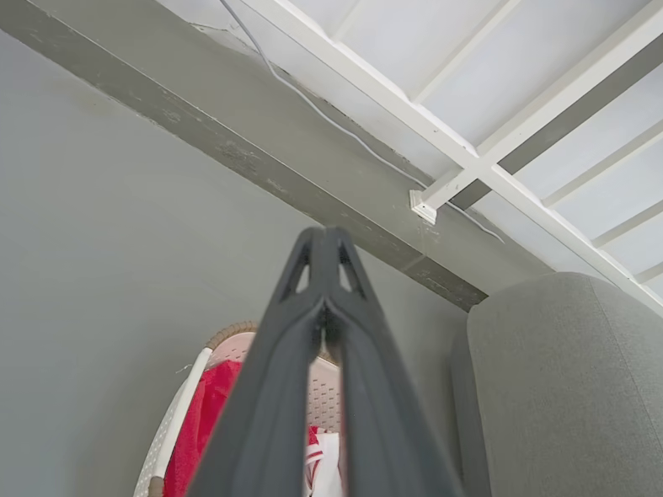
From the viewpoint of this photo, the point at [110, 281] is 506 mm away.
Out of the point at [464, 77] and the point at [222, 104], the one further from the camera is the point at [464, 77].
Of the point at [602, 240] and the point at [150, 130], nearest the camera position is the point at [150, 130].
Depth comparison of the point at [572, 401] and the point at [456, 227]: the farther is the point at [456, 227].
